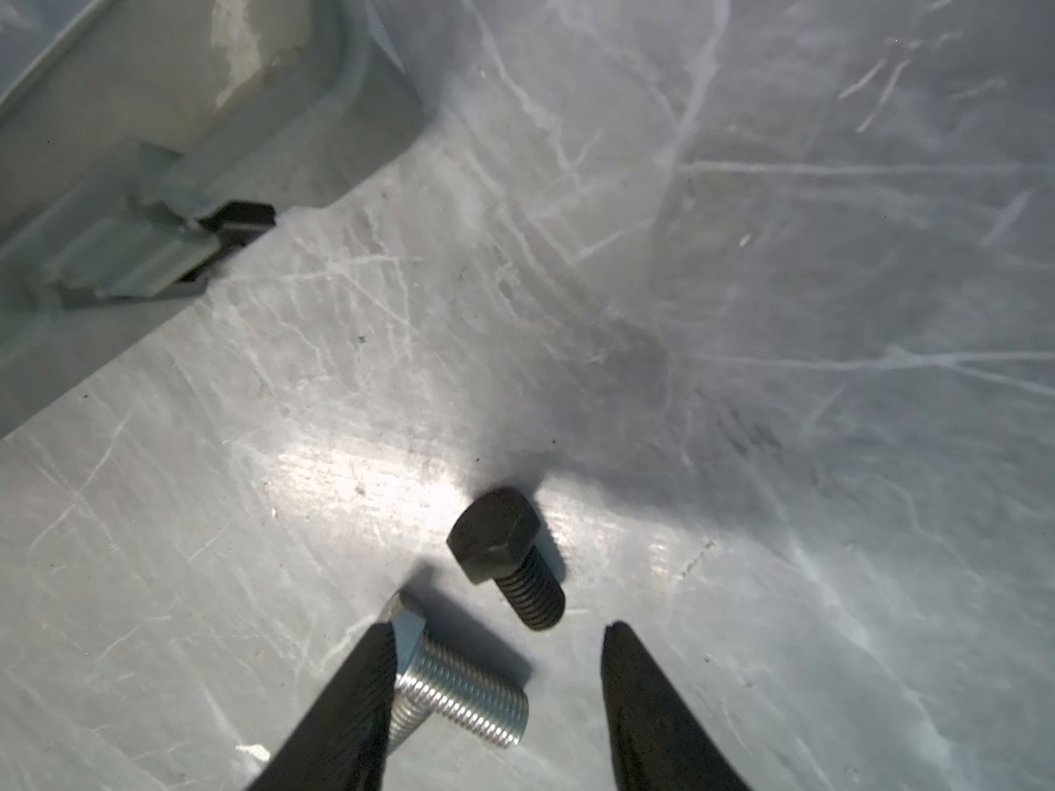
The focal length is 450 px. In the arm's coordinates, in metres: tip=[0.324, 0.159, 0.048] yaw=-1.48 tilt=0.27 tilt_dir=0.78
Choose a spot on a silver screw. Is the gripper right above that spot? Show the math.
Silver screw: pixel (448, 687)
Spot straight below the gripper: (507, 583)
Gap right in the image ~ -0.017 m
Gap up in the image ~ -0.036 m
Image right, in the arm's axes = (cos(yaw), sin(yaw)) = (cos(-1.48), sin(-1.48)) = (0.091, -0.996)
Image up, in the arm's axes = (-sin(yaw), cos(yaw)) = (0.996, 0.091)
Move = gap right * image right + gap up * image up = -0.017 * (0.091, -0.996) + (-0.036) * (0.996, 0.091) = (-0.037, 0.014) m
New position = tip + move = (0.324, 0.159) + (-0.037, 0.014) = (0.287, 0.173) m
Length of the move = sqrt((-0.037)**2 + 0.014**2) = 0.040 m
Lined up (within 0.02 m)? 0.040 >= 0.02, so no
